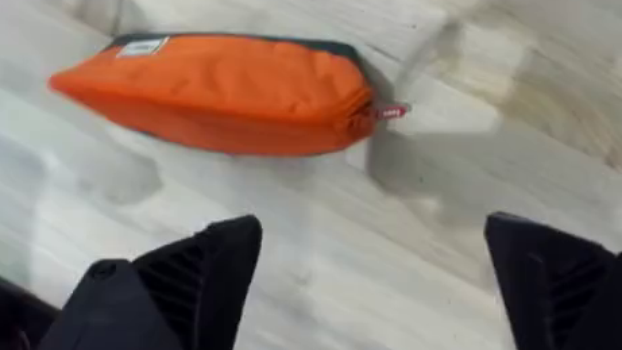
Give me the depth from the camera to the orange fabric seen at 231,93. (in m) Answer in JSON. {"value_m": 0.310}
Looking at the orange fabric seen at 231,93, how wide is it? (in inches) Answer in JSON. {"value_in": 3.2}
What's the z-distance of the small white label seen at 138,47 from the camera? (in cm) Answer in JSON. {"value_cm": 36.2}
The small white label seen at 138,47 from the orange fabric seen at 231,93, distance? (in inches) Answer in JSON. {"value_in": 4.2}
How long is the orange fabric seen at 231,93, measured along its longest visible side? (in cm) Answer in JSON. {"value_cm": 21.9}
